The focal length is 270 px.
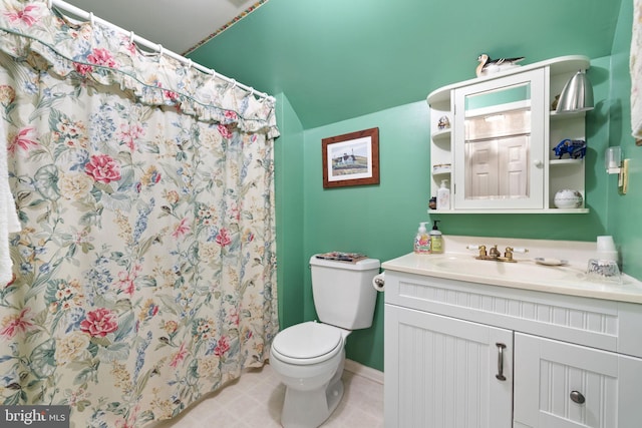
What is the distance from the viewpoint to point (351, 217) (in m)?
1.88

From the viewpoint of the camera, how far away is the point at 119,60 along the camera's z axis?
47.1 inches

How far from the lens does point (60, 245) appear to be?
1071 millimetres

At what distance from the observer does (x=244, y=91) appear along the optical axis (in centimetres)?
175

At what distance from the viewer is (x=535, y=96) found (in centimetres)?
119

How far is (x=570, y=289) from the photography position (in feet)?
2.75

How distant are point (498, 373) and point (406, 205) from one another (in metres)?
0.94

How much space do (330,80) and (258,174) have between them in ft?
2.55

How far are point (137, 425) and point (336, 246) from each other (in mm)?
1438

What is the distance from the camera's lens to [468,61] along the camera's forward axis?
135 centimetres

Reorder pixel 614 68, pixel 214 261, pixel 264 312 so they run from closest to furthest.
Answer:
pixel 614 68 < pixel 214 261 < pixel 264 312

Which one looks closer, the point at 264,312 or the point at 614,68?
the point at 614,68

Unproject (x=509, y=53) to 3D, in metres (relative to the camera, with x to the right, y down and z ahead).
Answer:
(0.90, -0.76, 1.27)

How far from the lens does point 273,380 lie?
176cm

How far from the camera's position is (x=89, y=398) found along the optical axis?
1.16m

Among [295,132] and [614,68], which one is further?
[295,132]

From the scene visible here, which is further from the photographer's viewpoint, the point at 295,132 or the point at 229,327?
the point at 295,132

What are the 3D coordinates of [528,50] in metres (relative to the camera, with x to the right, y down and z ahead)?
(0.95, -0.75, 1.23)

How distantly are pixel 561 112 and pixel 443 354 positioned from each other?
113 centimetres

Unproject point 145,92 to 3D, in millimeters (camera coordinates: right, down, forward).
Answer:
(-841, -583, 1283)

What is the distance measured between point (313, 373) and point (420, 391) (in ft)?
1.56

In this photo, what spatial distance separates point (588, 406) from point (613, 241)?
622 millimetres

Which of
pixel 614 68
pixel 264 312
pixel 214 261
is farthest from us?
pixel 264 312
